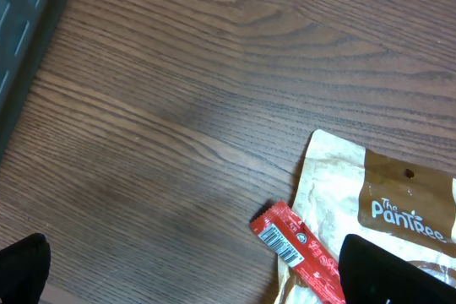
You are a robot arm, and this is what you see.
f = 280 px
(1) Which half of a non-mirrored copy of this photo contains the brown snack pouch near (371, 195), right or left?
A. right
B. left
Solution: A
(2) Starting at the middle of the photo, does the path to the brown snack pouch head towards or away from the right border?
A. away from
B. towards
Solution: B
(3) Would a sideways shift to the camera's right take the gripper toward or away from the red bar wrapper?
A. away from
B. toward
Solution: B
